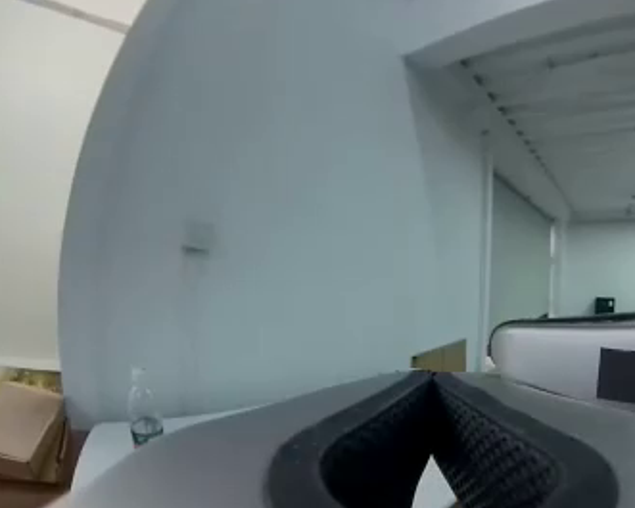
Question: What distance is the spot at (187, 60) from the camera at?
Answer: 81.1 centimeters

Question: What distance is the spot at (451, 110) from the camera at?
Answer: 164.0 centimeters

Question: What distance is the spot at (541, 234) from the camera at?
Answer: 363.3 centimeters

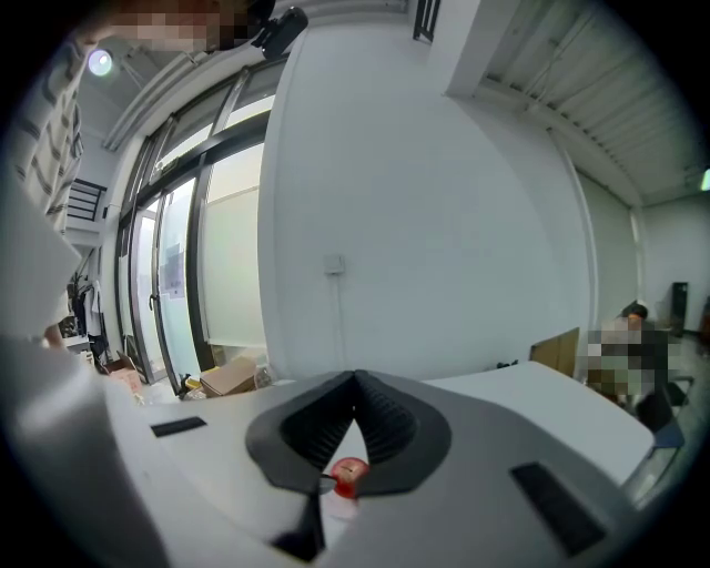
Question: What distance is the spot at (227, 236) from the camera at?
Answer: 109.1 centimeters

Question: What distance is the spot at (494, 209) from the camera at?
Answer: 66.6 centimeters

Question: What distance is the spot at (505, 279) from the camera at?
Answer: 66.9 centimeters

